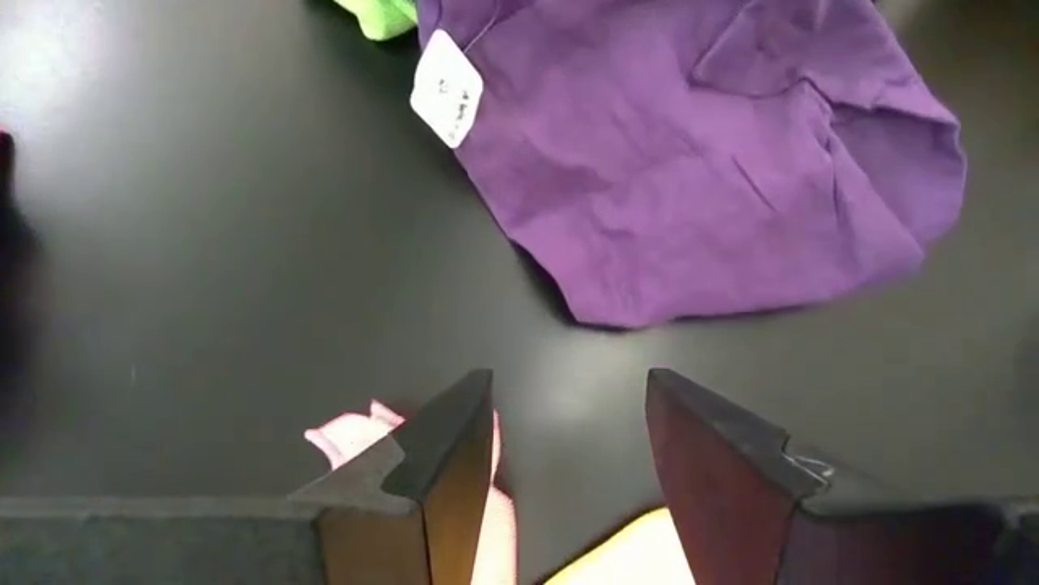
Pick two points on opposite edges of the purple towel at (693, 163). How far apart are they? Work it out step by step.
Physical size ≈ 23.3 cm
Edge pixels: (461, 163), (963, 163)
Apparent size = 963 - 461 = 502 px
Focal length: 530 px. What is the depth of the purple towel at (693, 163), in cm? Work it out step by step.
Distance = focal length × physical size / apparent size = 530 × 23.3 / 502 = 24.6 cm
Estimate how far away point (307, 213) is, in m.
0.28
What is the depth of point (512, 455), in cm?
26.9
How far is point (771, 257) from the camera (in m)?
0.25
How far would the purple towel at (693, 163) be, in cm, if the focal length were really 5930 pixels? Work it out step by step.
Distance = focal length × physical size / apparent size = 5930 × 23.3 / 502 = 275.2 cm
